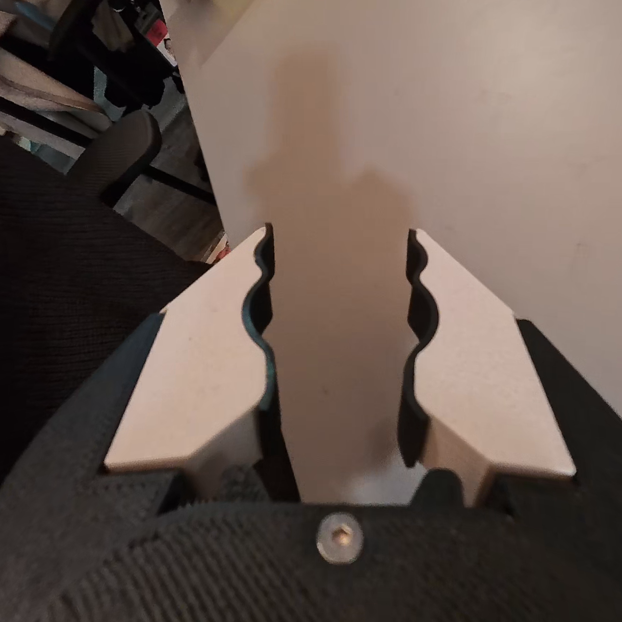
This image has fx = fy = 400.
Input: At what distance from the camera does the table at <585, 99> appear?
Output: 6.3 in
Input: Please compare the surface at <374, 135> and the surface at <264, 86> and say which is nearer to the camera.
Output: The surface at <374, 135>
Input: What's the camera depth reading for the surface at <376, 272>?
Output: 8.5 in
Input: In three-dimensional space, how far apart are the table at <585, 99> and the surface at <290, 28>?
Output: 9.6 in
